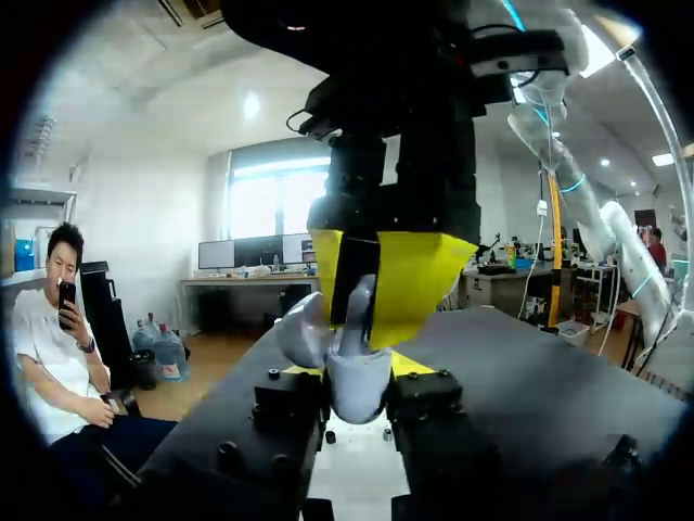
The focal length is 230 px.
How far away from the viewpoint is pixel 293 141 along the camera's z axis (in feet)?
8.961

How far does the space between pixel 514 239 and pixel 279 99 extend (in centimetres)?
303.5

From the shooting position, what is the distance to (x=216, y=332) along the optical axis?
2.388 meters

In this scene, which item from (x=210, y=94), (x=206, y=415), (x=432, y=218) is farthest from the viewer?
(x=210, y=94)

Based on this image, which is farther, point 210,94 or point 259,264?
point 259,264

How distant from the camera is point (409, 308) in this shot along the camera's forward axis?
66mm

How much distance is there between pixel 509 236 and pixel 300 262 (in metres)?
2.718

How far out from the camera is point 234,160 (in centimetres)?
275.0

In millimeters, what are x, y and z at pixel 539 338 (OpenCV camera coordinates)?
(402, 160, 366)

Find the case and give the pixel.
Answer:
(358, 378)

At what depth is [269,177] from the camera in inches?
111.69

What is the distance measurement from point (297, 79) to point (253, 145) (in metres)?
1.490

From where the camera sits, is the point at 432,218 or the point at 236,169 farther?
the point at 236,169

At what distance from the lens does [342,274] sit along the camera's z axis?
0.085 metres

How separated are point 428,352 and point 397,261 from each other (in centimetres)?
40.4

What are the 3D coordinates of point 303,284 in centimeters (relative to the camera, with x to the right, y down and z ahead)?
(-53.7, 19.2, 221.3)

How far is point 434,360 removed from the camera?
1.204 feet

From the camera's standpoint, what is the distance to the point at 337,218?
0.268ft
